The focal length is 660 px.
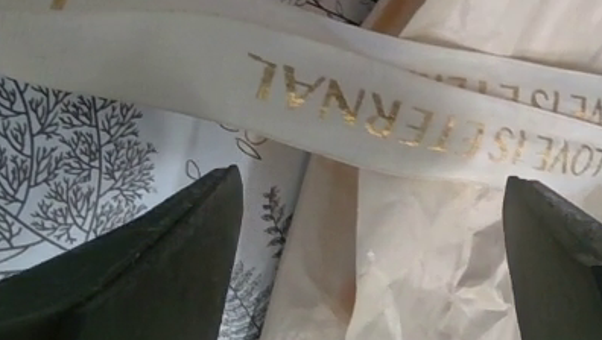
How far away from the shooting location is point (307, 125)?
141mm

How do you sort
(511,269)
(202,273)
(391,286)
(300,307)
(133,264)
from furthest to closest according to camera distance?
(300,307)
(391,286)
(511,269)
(202,273)
(133,264)

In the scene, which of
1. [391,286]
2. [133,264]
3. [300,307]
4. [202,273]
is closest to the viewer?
[133,264]

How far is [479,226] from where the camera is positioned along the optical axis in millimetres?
179

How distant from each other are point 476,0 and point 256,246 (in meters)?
0.093

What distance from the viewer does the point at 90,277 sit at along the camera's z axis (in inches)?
3.60

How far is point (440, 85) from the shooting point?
145mm

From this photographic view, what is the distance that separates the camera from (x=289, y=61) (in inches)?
5.26

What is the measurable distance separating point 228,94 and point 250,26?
0.015 m

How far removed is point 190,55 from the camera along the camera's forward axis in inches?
5.20

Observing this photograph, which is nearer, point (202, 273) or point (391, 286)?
point (202, 273)

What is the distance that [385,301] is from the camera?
16.5cm

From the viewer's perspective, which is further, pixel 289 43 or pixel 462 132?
pixel 462 132

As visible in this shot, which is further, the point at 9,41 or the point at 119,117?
the point at 119,117

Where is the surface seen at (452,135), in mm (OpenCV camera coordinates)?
(36, -8, 152)

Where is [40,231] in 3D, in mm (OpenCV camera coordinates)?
(-57, 13, 153)

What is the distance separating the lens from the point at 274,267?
199 millimetres

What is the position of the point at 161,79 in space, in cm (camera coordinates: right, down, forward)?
(-2.8, -1.8, 13.5)

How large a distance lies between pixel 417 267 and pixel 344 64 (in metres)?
0.063

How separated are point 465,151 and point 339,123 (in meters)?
0.035

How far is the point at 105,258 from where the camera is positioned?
0.323 ft
